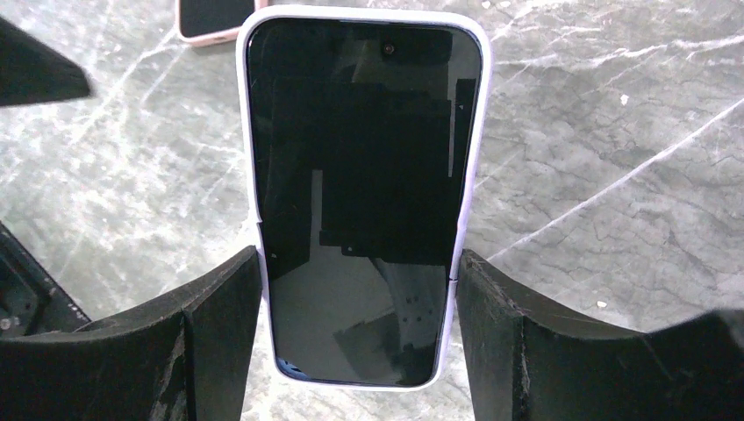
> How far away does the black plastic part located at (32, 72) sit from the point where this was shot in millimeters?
Roughly 165mm.
